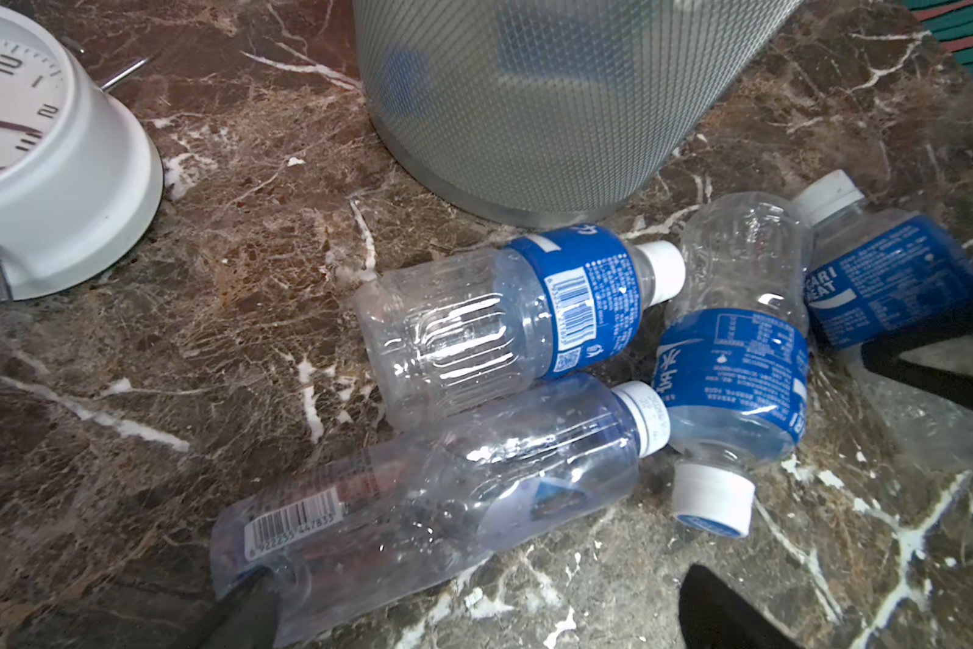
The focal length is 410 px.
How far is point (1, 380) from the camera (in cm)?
17.9
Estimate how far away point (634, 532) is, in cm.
20.6
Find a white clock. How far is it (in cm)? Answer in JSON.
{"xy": [30, 161], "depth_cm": 15.7}
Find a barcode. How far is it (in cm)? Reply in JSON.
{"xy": [575, 311], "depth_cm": 17.1}
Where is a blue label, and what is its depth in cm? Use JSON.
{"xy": [908, 276], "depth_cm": 20.7}
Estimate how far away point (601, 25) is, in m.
0.147
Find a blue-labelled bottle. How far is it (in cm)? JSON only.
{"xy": [733, 352], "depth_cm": 17.8}
